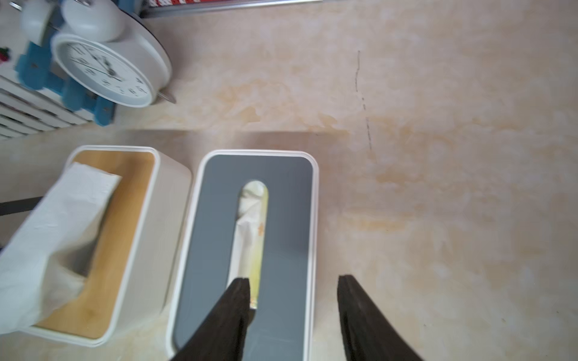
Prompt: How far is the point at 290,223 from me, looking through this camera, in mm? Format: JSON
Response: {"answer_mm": 184}

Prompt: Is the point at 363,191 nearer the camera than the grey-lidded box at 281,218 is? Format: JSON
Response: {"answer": false}

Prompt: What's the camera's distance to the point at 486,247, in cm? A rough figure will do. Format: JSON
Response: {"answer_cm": 21}

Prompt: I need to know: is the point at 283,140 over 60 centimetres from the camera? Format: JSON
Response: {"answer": false}

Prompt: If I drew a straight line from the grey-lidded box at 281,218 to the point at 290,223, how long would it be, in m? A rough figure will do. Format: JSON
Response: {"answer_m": 0.01}

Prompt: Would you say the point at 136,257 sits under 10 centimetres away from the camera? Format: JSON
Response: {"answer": false}

